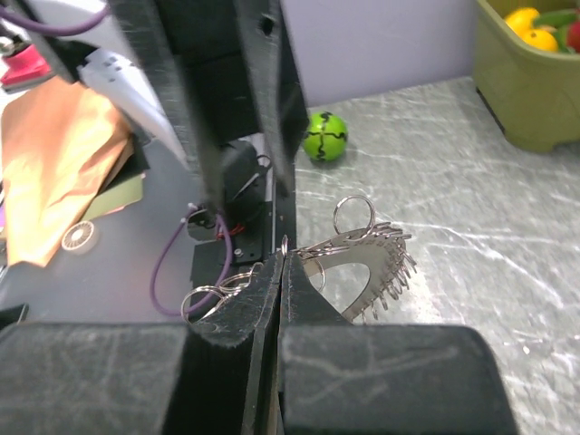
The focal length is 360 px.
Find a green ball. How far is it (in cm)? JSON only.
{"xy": [327, 135], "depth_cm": 57.1}
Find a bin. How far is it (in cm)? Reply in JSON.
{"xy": [528, 85], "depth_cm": 46.4}
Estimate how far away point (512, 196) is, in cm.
50.5
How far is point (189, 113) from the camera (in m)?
0.173
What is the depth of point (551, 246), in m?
0.448
